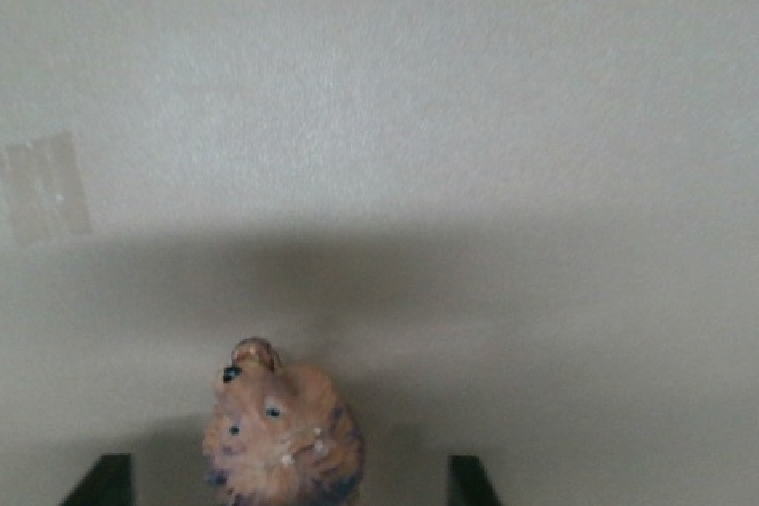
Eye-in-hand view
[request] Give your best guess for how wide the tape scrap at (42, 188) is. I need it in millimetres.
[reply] 22 mm
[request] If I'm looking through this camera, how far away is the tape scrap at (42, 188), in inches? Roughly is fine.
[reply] 7 in
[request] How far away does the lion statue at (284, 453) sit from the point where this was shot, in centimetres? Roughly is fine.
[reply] 11 cm
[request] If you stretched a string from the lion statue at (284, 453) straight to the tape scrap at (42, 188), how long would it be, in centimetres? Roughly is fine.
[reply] 12 cm
